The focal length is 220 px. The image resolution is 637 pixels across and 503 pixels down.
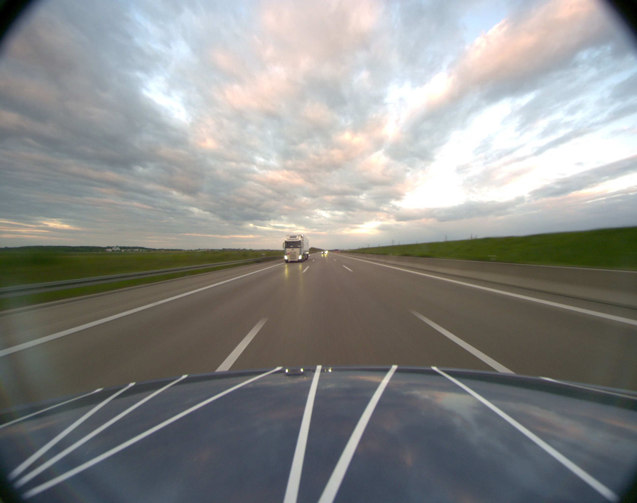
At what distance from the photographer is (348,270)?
1769 centimetres

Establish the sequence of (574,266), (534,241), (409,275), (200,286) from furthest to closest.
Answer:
(534,241)
(574,266)
(409,275)
(200,286)

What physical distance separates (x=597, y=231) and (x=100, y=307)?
45592 mm

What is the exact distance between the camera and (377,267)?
63.5 feet

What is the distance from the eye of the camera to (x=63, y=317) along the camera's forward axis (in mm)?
6221

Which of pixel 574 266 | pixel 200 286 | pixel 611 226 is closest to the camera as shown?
pixel 200 286

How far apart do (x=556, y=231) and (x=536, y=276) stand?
37389mm

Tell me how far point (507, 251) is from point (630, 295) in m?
38.0

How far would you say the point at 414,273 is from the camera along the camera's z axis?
14039mm

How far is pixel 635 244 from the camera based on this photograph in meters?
22.0

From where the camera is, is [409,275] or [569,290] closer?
[569,290]

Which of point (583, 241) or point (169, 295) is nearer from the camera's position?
point (169, 295)

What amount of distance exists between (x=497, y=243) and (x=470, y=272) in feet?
129

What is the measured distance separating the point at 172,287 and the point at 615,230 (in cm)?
4364

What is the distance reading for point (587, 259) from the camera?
78.7 feet

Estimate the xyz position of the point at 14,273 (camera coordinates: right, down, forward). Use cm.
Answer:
(-1193, 78, 873)

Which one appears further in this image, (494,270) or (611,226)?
(611,226)

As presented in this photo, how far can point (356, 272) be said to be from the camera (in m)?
16.0

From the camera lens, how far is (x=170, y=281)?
12903mm

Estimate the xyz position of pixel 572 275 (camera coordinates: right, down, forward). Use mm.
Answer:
(7147, 614, 6328)

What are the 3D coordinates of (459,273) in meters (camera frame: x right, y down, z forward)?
(7.15, 0.98, 11.41)

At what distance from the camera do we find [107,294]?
9251mm

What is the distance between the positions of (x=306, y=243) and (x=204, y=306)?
29410mm
